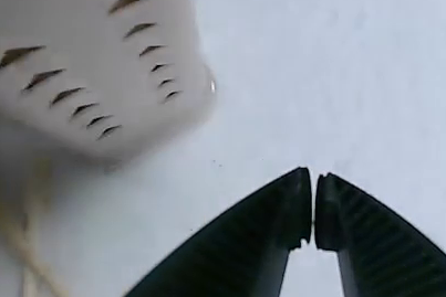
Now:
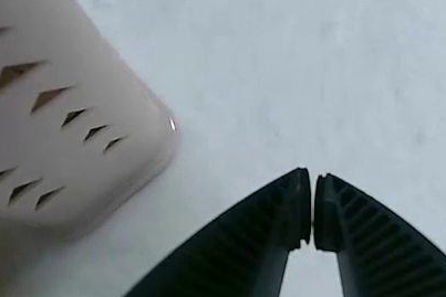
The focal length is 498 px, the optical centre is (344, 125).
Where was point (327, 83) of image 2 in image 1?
[354, 74]
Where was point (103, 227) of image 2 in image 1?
[138, 165]
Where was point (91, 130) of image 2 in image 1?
[161, 82]
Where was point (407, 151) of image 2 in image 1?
[413, 148]
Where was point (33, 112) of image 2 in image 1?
[132, 61]
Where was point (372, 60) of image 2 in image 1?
[397, 61]
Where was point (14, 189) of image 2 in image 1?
[92, 120]
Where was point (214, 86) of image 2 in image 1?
[254, 58]
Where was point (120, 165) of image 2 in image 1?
[168, 113]
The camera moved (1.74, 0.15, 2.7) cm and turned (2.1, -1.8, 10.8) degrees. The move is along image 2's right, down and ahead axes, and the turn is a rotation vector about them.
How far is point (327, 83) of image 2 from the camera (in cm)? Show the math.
Match in image 1: (354, 74)
Lens distortion: small
With the camera's turn undone = (354, 74) rotated by (-2.1, 1.8, -10.8) degrees = (362, 90)
Disparity in x = 362 - 327 = 35 px
Pixels from centre = 362 - 344 = 18 px
Depth = (focal length * move right - pixels from centre * move ahead) / disparity = (498 * 1.74 - 18 * 2.7) / 35 = (866.52 - 48.6) / 35 = 817.92 / 35 = 23.4 cm
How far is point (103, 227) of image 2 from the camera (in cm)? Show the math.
Match in image 1: (138, 165)
Lens distortion: small
With the camera's turn undone = (138, 165) rotated by (-2.1, 1.8, -10.8) degrees = (168, 219)
Disparity in x = 168 - 103 = 65 px
Pixels from centre = 168 - 344 = -176 px
Depth = (focal length * move right - pixels from centre * move ahead) / disparity = (498 * 1.74 - (-176) * 2.7) / 65 = (866.52 - (-475.2)) / 65 = 1341.72 / 65 = 20.6 cm
